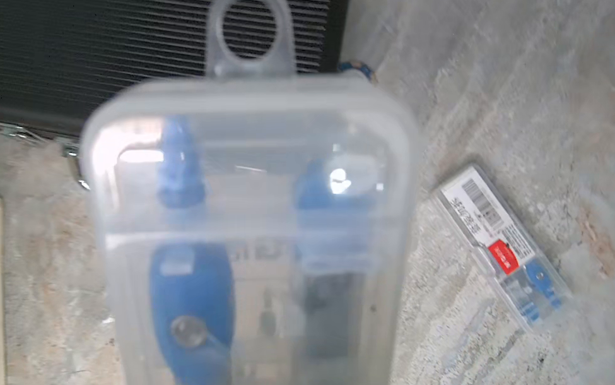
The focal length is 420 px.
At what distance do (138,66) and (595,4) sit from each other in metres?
0.390

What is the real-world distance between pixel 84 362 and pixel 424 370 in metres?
0.282

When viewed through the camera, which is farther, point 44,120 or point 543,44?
point 543,44

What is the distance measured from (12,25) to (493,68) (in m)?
0.395

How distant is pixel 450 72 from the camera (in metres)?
0.390

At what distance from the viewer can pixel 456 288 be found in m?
0.361

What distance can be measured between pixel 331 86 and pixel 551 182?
1.240 ft

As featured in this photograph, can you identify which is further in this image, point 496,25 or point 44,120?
point 496,25

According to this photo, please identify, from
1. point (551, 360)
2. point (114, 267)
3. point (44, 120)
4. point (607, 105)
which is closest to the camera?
point (114, 267)

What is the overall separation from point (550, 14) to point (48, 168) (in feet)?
1.493

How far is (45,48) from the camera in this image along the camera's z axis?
31.0 cm

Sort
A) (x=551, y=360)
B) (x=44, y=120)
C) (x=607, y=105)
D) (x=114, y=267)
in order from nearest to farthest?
(x=114, y=267) → (x=44, y=120) → (x=551, y=360) → (x=607, y=105)

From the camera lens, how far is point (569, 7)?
0.411 m

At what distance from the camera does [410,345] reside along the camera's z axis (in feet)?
1.157

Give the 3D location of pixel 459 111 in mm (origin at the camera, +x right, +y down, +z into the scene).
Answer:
(126, -62, 387)

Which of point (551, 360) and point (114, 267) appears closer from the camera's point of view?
point (114, 267)

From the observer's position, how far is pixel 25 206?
1.136ft

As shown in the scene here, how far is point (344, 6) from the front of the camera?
0.327 meters

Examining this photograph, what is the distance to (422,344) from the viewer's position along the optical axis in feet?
1.159

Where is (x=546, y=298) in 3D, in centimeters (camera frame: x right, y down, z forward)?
(19.0, 8.2, 36.7)

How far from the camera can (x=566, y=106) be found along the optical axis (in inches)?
15.62

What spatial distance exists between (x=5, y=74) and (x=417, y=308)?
0.368m

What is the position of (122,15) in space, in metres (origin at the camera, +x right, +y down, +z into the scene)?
(-0.143, -0.125, 0.318)
